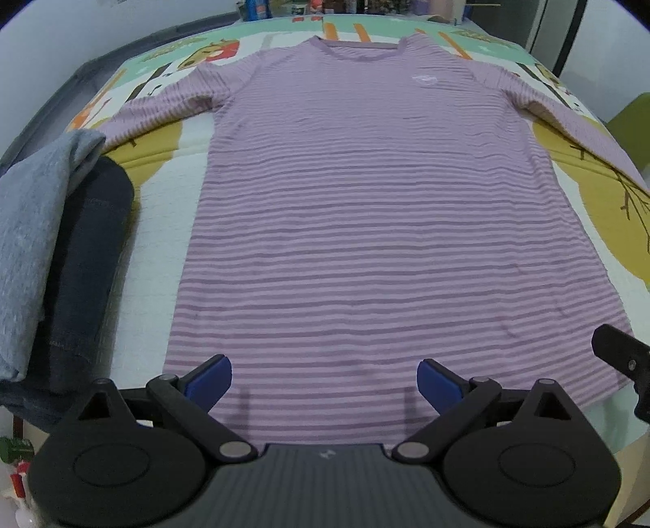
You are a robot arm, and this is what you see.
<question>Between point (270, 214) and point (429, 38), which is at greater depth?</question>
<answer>Between point (270, 214) and point (429, 38), the one lying at greater depth is point (429, 38).</answer>
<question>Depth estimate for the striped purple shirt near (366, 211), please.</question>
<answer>In this image, the depth of the striped purple shirt near (366, 211) is roughly 9.8 inches.</answer>
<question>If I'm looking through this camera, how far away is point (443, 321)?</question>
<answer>Point (443, 321) has a depth from the camera of 8.1 inches.</answer>
